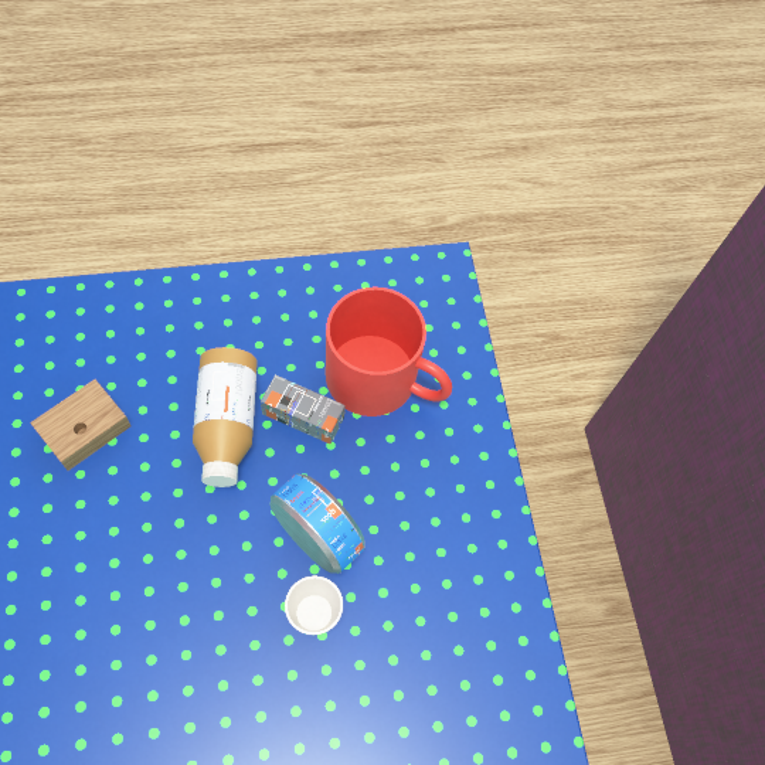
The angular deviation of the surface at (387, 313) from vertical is 0 degrees.
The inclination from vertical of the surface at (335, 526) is 63 degrees.
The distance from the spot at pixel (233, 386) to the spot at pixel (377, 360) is 14.8 cm.
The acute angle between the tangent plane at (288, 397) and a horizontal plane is 0 degrees.
